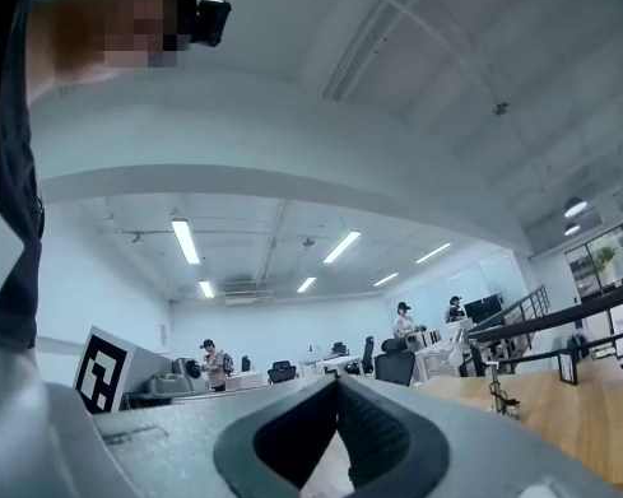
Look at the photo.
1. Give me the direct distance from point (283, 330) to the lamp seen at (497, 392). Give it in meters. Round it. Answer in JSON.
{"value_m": 5.8}
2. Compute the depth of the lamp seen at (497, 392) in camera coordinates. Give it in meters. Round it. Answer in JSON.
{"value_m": 0.4}
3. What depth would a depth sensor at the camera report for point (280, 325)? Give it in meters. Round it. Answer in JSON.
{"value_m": 5.7}
